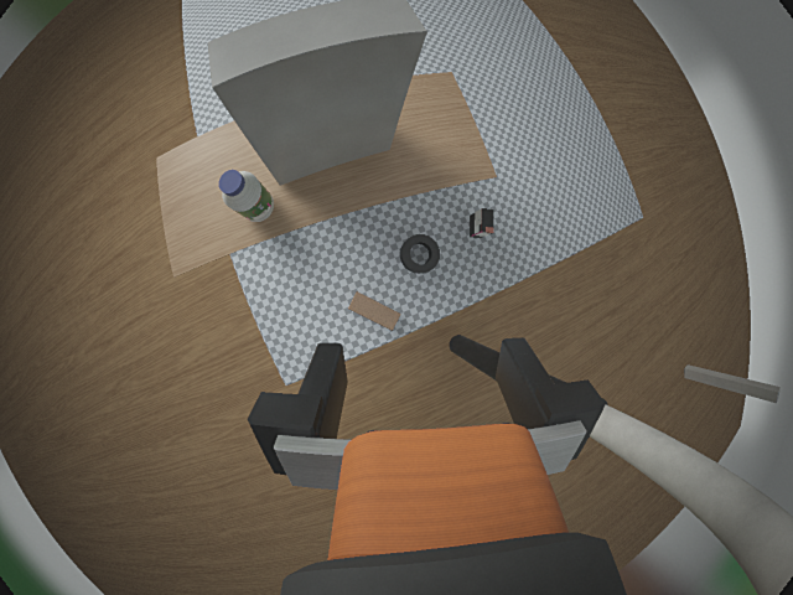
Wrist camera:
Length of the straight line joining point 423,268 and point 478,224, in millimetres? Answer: About 105 millimeters
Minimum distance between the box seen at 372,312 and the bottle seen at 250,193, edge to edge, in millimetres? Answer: About 175 millimeters
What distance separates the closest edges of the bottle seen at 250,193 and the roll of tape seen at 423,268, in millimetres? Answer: About 202 millimeters
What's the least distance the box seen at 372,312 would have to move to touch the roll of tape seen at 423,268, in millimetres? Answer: About 62 millimeters
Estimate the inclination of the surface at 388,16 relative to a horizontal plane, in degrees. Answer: About 0 degrees
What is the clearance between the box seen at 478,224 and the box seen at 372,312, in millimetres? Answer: About 161 millimeters
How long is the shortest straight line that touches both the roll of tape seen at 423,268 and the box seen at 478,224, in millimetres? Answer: About 59 millimeters
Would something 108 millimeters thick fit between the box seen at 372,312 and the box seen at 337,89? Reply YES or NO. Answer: YES
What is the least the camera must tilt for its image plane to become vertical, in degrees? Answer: About 81 degrees
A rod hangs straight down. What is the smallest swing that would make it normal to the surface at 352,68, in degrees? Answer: About 90 degrees
